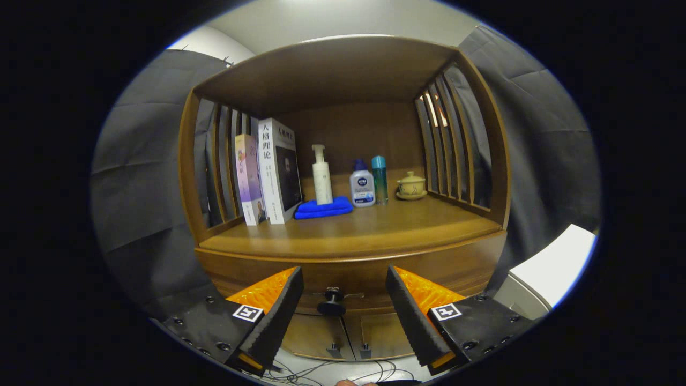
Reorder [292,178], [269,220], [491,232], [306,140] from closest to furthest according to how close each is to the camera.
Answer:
[491,232]
[269,220]
[292,178]
[306,140]

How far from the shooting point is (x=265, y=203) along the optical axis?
356mm

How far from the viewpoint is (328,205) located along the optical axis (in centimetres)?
39.7

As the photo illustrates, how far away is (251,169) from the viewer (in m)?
0.351

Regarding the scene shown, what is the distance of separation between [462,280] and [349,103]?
60.5 cm

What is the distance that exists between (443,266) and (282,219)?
0.318m

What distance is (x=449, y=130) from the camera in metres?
0.315

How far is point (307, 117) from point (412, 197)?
434 mm

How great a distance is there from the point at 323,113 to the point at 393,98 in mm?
233

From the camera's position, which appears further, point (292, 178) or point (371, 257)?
point (292, 178)

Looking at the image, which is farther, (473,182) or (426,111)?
(426,111)

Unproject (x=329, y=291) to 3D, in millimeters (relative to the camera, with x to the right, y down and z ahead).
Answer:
(-23, 139, 204)

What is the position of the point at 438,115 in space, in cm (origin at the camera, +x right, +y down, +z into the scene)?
(22.9, -24.6, 35.1)

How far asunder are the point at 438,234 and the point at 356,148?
393 mm

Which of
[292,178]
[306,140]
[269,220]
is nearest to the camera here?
[269,220]

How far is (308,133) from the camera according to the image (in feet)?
1.694

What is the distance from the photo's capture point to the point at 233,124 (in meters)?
0.354

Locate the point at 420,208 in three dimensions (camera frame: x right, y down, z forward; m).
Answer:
(0.166, 0.022, 0.372)

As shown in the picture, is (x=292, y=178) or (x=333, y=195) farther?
(x=333, y=195)

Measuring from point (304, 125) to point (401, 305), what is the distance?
1.896ft

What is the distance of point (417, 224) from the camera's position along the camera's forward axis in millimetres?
279

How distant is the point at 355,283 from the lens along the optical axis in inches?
8.21

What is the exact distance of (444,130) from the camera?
0.350 metres
